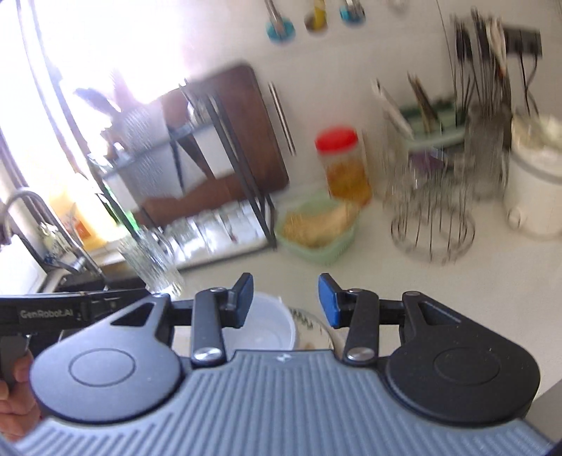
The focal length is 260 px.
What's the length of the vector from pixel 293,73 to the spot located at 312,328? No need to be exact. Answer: Roughly 0.48 metres.
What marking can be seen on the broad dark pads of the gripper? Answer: Each pad has an oval outline on its surface.
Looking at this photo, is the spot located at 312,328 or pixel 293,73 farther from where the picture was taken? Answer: Pixel 293,73.
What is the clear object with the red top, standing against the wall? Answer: A jar with a red lid
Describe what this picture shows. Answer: A black gripper reaches over a pale kitchen counter with a white bowl, a dish rack, a green container, a red-lidded jar and wire holders with utensils.
